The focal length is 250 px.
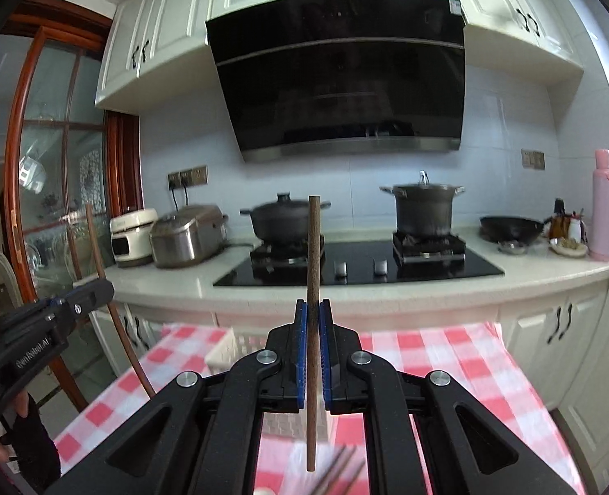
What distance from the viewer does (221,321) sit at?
2.045 feet

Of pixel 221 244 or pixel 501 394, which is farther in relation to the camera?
pixel 221 244

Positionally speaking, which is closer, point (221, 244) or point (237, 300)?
point (237, 300)

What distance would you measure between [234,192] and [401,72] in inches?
34.91

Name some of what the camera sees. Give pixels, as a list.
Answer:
- pink flask (604, 209)

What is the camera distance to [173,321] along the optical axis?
0.664 metres

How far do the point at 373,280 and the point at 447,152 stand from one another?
75.5 centimetres

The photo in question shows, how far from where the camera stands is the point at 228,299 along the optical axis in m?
0.580

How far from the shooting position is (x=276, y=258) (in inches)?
30.86

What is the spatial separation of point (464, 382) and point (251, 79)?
1.053 metres

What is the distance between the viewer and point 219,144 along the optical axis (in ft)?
3.621

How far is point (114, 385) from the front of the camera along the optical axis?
14.39 inches

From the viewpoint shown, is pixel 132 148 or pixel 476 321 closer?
pixel 476 321

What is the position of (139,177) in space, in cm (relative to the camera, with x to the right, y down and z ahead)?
(-97.3, -41.0, 121.8)

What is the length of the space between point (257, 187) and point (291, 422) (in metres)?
1.008

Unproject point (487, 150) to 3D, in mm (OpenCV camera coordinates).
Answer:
(840, -449, 877)

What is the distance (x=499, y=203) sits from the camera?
92.0 cm

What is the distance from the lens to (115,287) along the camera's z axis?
0.705 meters
